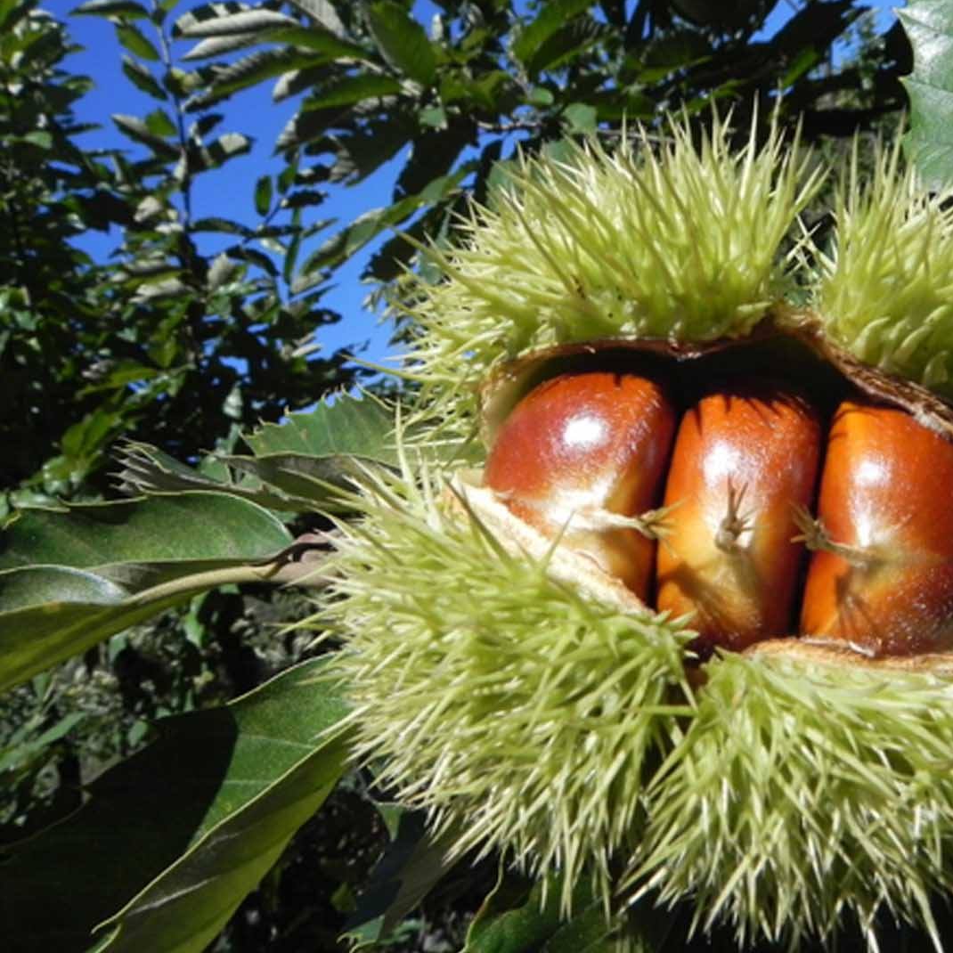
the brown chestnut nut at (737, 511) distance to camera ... 16.7 centimeters
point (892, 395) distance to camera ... 17.7 centimeters
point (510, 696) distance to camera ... 16.3 centimeters
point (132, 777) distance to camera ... 19.8 centimeters
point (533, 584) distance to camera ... 16.3 centimeters
